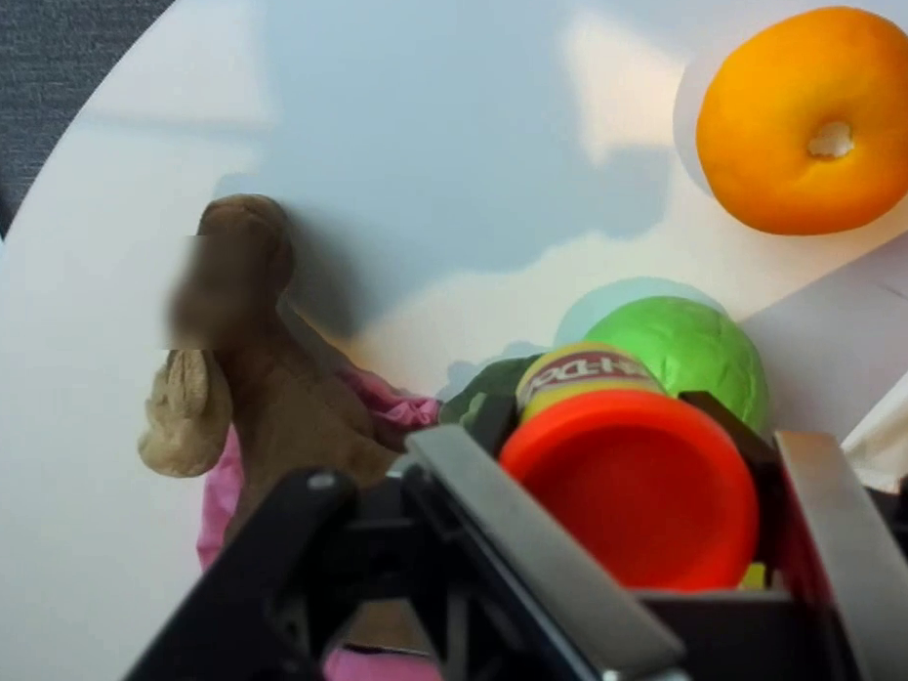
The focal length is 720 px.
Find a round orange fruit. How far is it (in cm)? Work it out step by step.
Position in the image: (820, 106)
Edges: (785, 20), (854, 228)
Span in the image = sqrt((854 - 785)**2 + (228 - 20)**2) = 219 px
Actual span ~ 7.1 cm
Distance from the camera = focal length * actual span / span in the image = 720 * 7.1 / 219 = 23.3 cm
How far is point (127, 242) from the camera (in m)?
0.334
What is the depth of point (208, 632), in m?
0.080
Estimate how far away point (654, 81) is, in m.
0.278
